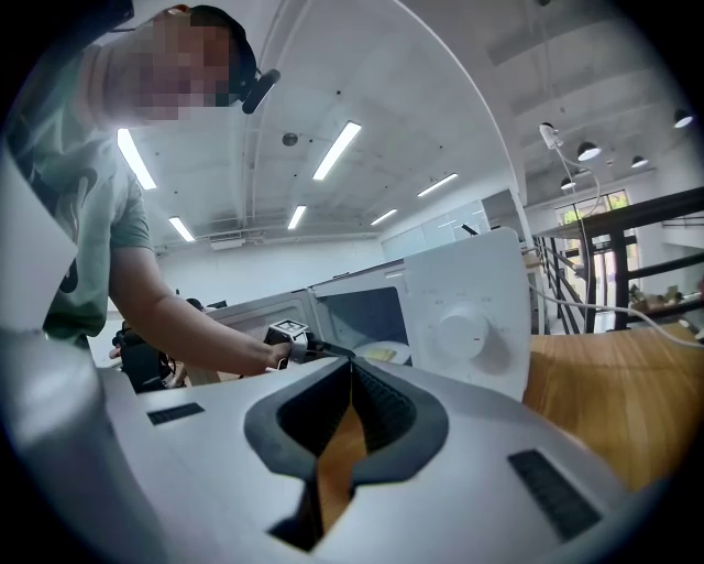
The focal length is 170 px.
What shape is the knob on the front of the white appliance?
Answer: The knob is round.
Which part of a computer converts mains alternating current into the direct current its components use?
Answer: The power supply unit
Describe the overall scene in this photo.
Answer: A person in a light green T-shirt and a dark cap reaches toward an open white microwave in a bright indoor space with a high white ceiling. A grey gripper with black jaws fills the foreground, and a wooden surface lies to the right. The view is strongly curved, as if through a fisheye lens, and the person's face is pixelated.
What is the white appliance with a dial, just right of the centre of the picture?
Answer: A microwave oven
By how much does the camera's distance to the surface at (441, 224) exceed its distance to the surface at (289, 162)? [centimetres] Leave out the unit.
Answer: 190
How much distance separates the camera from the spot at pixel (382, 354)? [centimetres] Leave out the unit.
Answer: 36
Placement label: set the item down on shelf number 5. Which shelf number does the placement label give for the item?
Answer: The label gives shelf number 5.
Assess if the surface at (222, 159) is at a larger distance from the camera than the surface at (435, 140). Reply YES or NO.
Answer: NO.
